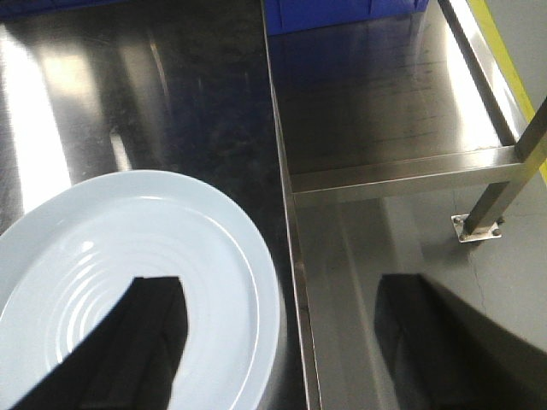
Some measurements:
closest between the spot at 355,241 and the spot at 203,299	the spot at 203,299
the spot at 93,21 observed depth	15.4 in
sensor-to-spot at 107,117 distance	12.9 in
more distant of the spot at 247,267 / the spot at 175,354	the spot at 247,267
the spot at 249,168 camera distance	11.3 in
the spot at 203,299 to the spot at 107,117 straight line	6.7 in
